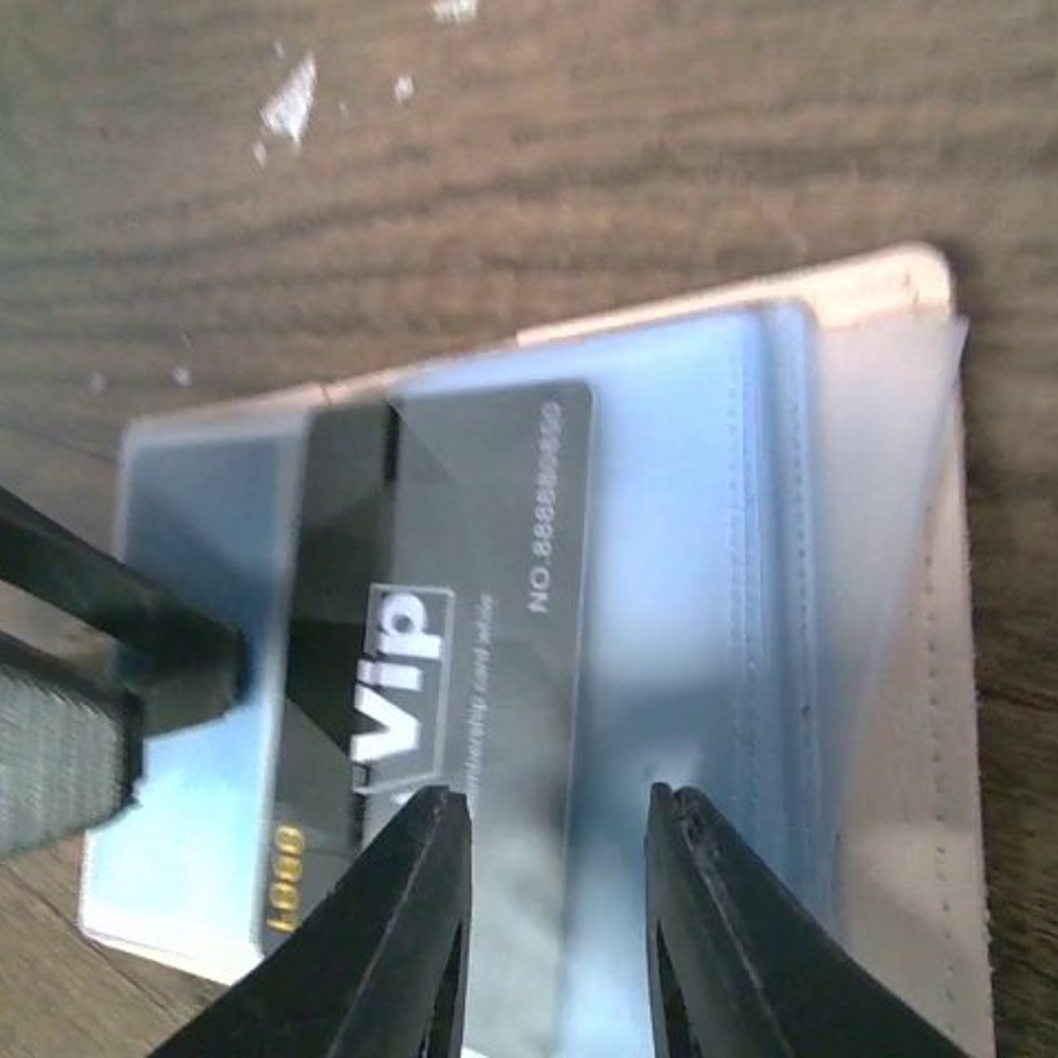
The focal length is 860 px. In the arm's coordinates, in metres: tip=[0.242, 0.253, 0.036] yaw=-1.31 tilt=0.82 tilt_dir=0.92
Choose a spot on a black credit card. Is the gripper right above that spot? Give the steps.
Black credit card: at (444, 519)
Going straight down, the gripper lands at: (598, 828)
Gap right in the picture ≈ -0.024 m
Gap up in the picture ≈ 0.039 m
Picture right, in the arm's axes = (cos(yaw), sin(yaw)) = (cos(-1.31), sin(-1.31)) = (0.258, -0.966)
Picture up, in the arm's axes = (-sin(yaw), cos(yaw)) = (0.966, 0.258)
Move = gap right × picture right + gap up × picture up = -0.024 × (0.258, -0.966) + 0.039 × (0.966, 0.258) = (0.031, 0.033) m
New position = tip + move = (0.242, 0.253) + (0.031, 0.033) = (0.273, 0.286) m
Distance to move = √(0.031² + 0.033²) = 0.045 m
Lined up (within 0.02 m)? 0.045 ≥ 0.02, so no
